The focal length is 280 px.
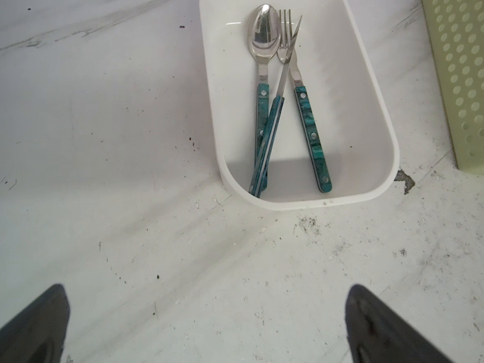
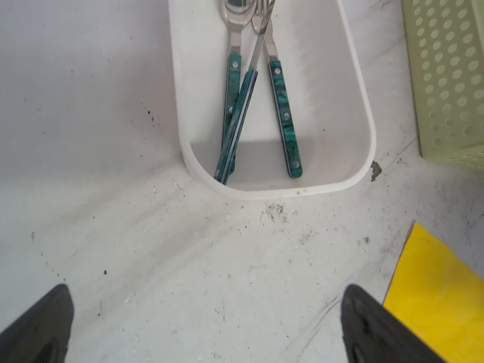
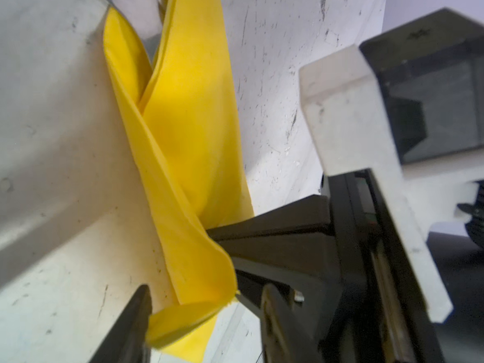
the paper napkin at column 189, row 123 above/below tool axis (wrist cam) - 0.039 meters up
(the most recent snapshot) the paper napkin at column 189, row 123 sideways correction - 0.008 meters to the left
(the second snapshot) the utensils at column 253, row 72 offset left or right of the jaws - 0.047 meters to the right
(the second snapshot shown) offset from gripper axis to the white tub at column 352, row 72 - 0.135 meters to the right / 0.029 meters up
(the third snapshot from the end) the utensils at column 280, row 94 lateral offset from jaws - 0.085 meters to the right
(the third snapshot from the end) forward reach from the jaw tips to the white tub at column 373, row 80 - 0.199 meters
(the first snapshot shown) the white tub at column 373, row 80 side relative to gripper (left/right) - right
